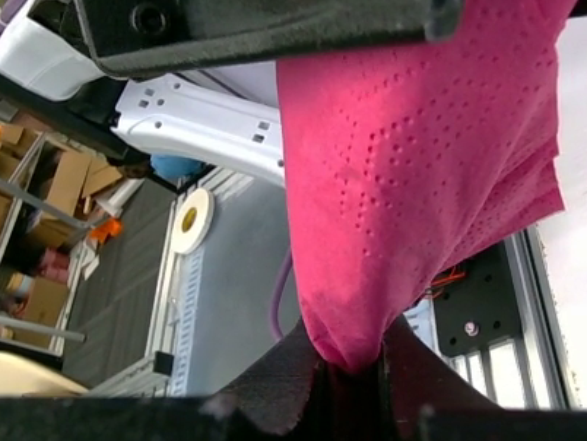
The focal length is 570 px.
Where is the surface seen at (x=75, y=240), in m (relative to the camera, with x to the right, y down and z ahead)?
(-1.439, 0.134, 3.992)

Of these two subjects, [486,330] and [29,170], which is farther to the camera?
[29,170]

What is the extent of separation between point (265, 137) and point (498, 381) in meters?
0.24

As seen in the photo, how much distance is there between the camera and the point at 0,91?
450 millimetres

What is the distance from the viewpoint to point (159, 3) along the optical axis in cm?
10.4

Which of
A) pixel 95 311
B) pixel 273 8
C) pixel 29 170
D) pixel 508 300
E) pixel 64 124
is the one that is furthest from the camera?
pixel 29 170

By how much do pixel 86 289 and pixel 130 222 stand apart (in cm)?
51.7

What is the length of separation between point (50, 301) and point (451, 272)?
3.69 m

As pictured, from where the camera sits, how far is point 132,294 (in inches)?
120.89

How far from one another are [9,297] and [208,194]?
10.607 feet

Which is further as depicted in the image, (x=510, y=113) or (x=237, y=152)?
(x=237, y=152)

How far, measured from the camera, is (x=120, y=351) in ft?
9.45

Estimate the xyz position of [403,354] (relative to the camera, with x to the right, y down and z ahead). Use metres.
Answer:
(0.019, 0.023, 0.098)

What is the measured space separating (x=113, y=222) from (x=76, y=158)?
625 mm

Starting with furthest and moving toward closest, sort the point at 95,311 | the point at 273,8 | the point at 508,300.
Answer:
the point at 95,311
the point at 508,300
the point at 273,8

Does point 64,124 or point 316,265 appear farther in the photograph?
point 64,124

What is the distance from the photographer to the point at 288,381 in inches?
3.44

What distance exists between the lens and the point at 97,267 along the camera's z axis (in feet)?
12.18

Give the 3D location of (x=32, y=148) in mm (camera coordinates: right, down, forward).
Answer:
(-1695, -472, 3975)

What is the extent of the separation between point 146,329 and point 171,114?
8.064 feet

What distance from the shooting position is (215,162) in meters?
0.46

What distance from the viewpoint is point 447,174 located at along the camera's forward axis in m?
0.09

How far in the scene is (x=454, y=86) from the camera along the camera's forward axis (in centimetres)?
7.7
